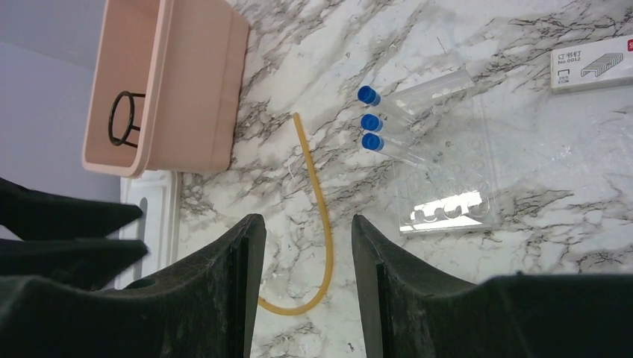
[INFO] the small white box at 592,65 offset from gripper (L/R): Right: 0.20 metres.
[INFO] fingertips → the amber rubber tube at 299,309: 0.28 metres.
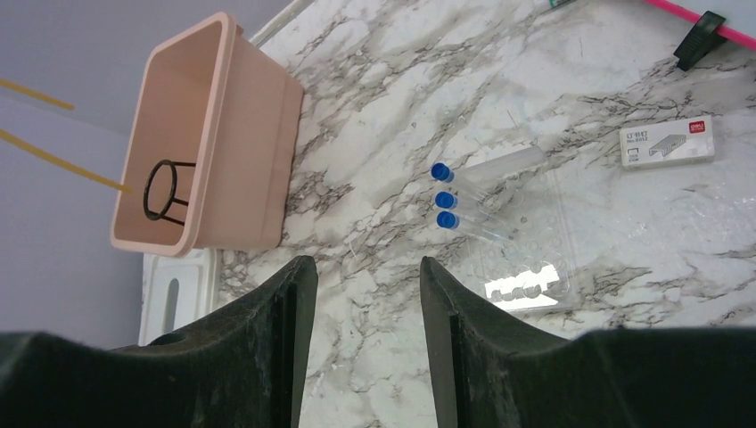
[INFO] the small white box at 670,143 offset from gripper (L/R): Right: 0.22 metres.
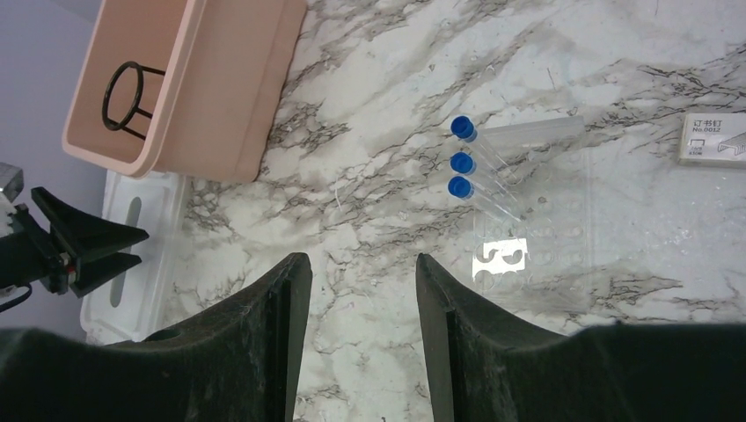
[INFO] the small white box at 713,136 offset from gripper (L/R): Right: 0.21 metres.
